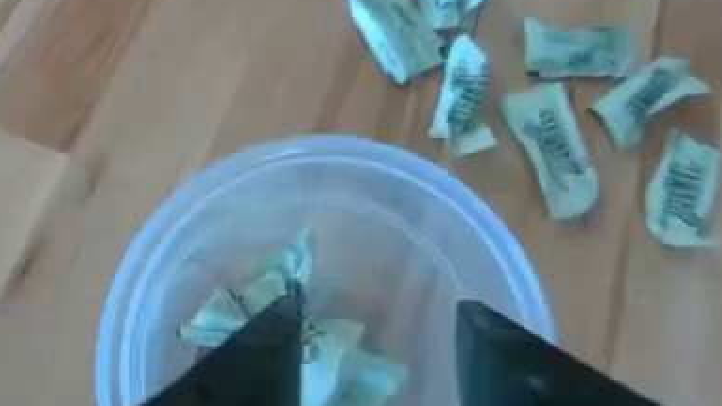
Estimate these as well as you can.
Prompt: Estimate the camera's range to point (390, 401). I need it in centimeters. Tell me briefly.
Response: The camera is 21.9 centimeters from point (390, 401).

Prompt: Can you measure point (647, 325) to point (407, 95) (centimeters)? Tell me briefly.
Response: Straight line: 14.1 centimeters.

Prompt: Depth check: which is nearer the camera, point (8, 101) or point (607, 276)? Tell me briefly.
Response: The nearer one is point (8, 101).

